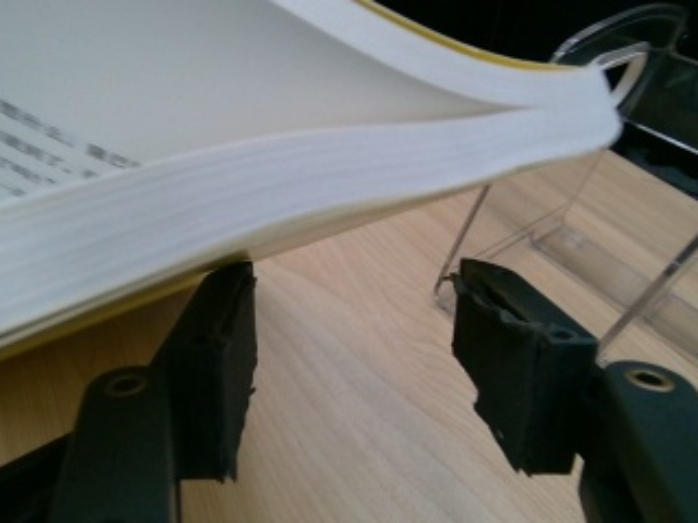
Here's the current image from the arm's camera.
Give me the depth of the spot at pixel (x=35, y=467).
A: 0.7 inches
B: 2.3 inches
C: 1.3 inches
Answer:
B
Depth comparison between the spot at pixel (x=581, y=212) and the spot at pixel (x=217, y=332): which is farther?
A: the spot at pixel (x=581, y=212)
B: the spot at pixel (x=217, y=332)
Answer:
A
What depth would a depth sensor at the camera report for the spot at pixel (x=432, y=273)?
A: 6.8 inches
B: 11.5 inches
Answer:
B
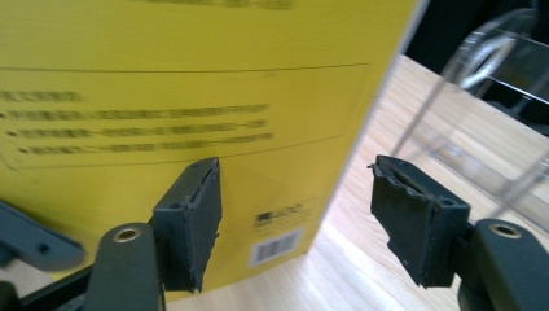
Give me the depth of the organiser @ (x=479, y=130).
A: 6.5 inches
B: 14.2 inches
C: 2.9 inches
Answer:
B
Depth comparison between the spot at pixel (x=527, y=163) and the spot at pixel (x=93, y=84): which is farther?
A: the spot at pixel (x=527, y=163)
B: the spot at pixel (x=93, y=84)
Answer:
A
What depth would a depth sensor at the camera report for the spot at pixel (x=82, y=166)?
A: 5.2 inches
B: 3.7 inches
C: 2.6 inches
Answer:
B
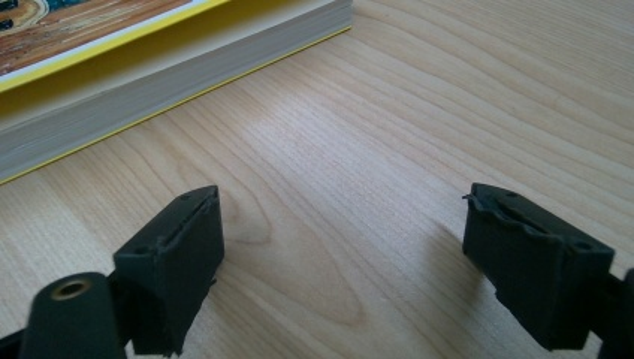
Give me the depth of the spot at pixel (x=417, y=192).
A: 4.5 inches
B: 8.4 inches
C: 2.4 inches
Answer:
A
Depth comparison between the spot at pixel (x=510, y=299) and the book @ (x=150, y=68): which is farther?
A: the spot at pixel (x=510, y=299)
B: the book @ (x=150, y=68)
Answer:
B
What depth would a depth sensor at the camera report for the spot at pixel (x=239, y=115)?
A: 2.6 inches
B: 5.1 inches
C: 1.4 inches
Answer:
B
